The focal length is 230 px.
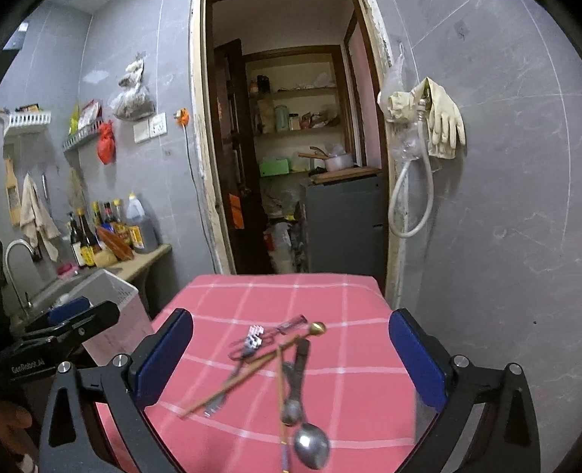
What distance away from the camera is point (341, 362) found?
0.285 meters

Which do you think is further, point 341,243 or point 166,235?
point 341,243

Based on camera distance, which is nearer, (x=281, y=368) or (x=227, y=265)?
(x=281, y=368)

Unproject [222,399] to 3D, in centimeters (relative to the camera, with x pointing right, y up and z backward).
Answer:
(-9.3, -22.0, -24.9)

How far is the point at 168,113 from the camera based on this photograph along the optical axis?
0.734 metres

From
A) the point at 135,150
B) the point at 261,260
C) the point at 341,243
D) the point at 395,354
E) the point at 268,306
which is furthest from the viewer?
the point at 261,260

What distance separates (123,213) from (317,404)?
108.2cm

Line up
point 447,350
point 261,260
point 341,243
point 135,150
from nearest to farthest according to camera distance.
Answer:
1. point 447,350
2. point 135,150
3. point 341,243
4. point 261,260

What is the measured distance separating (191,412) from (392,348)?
300 mm

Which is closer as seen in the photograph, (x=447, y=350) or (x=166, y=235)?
(x=447, y=350)

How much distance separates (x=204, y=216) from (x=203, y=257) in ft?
0.587

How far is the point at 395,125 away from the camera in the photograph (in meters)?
0.706

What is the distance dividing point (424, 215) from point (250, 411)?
0.782m

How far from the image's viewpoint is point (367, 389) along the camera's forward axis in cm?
23.4

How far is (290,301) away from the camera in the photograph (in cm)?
44.7

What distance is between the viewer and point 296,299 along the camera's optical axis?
1.475 feet

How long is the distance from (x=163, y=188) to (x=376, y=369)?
36.91 inches

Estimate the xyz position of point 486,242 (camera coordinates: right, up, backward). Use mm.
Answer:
(515, -10, -451)

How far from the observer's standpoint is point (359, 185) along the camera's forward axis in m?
1.177

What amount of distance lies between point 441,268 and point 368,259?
599mm

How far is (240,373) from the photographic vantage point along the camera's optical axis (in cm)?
29.9

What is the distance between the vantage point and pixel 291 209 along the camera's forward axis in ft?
7.004

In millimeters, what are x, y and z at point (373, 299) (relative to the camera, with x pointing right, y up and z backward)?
(158, -119, -415)
